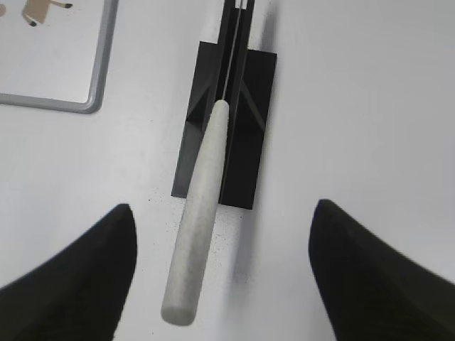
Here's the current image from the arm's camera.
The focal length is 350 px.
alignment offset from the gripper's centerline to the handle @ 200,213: left 1.3 centimeters, down 3.2 centimeters
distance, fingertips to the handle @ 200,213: 6.8 centimeters
